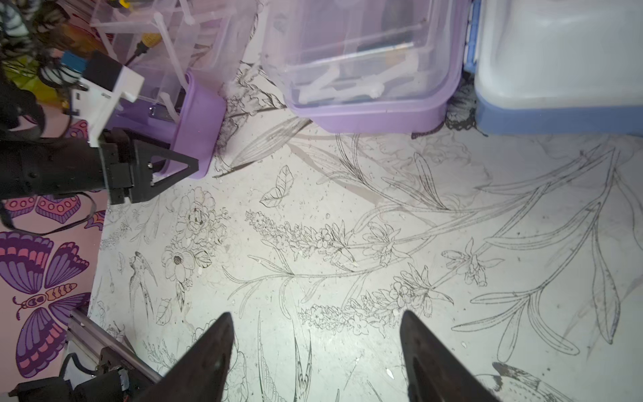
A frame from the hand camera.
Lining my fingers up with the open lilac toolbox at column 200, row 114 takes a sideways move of nineteen centimetres left.
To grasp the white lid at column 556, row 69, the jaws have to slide right.
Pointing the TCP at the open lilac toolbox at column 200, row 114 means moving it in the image up.
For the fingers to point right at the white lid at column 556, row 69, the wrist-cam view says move up.
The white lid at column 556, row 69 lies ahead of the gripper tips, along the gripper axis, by eight centimetres.
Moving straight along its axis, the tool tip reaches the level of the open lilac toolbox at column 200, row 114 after thirty-one centimetres.
